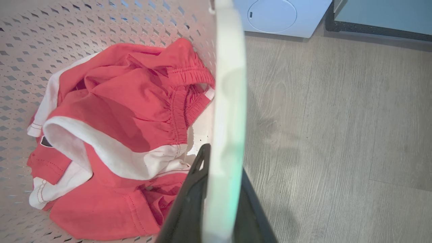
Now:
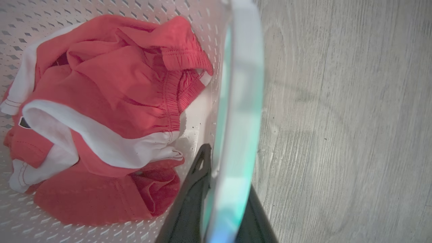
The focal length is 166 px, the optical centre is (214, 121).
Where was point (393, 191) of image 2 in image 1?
[348, 169]
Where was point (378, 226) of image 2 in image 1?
[341, 190]
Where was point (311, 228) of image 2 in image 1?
[301, 187]
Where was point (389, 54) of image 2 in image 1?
[339, 97]
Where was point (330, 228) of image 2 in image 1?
[312, 188]
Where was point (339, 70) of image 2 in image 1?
[313, 103]
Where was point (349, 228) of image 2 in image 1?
[324, 190]
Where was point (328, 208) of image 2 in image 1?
[311, 175]
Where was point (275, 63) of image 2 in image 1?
[282, 99]
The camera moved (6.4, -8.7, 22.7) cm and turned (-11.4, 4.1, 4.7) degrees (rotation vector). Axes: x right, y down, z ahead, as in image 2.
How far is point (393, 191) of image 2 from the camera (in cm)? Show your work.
In image 1: (348, 169)
Lens distortion: too large to triangulate
Depth ≈ 21.8 cm
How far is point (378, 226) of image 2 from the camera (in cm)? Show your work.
In image 1: (341, 190)
Lens distortion: too large to triangulate
Depth ≈ 22.3 cm
